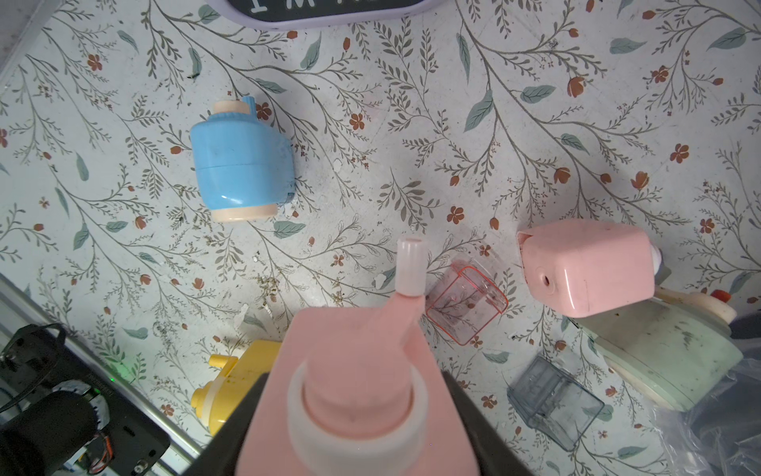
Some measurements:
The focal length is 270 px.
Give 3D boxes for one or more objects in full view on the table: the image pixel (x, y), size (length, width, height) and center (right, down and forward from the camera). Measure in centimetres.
- blue toy kettle: [244, 168]; [8.2, 5.2, 8.6]; [-10.0, -5.8, 21.2] cm

